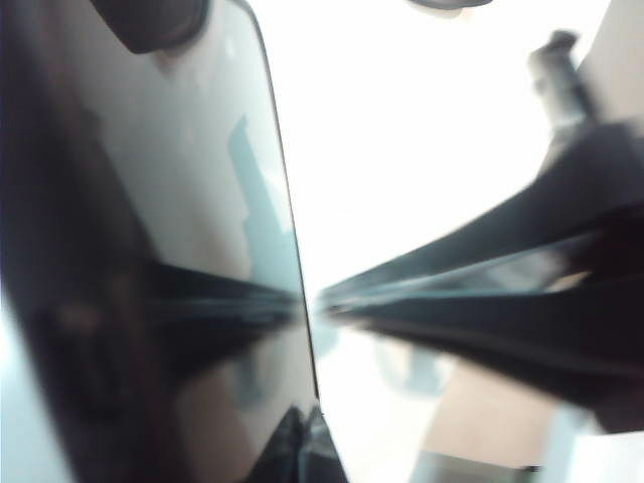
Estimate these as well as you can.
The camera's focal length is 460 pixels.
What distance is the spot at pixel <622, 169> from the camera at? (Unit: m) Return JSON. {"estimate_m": 0.103}
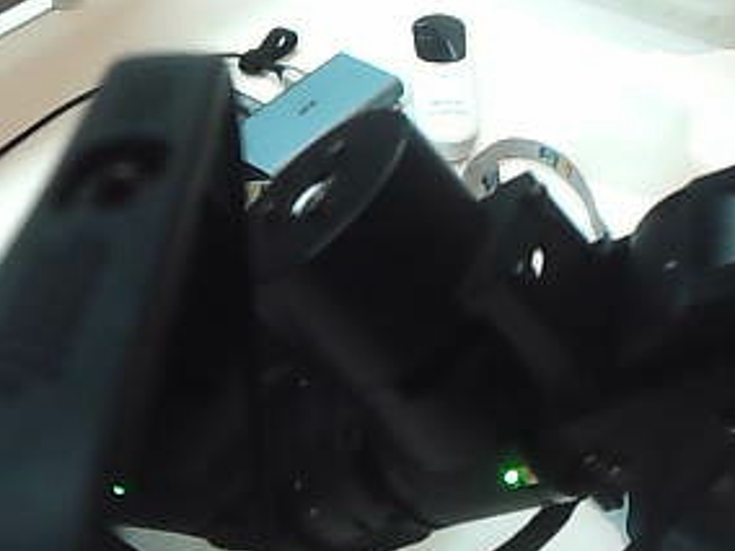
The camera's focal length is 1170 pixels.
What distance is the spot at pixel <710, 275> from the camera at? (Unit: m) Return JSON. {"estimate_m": 0.279}
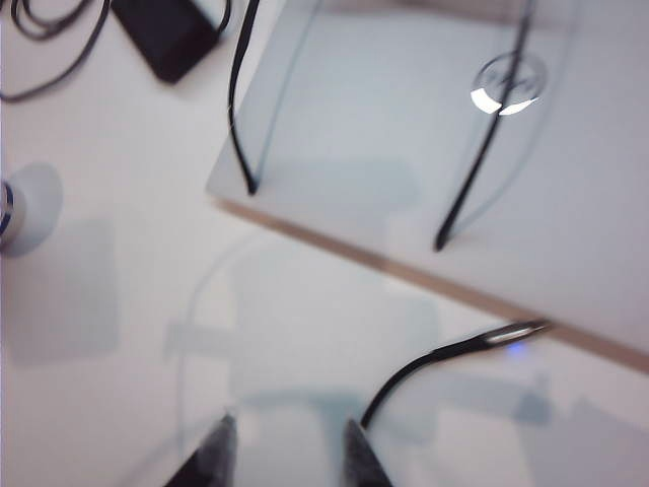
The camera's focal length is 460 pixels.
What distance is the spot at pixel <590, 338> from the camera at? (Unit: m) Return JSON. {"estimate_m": 0.200}
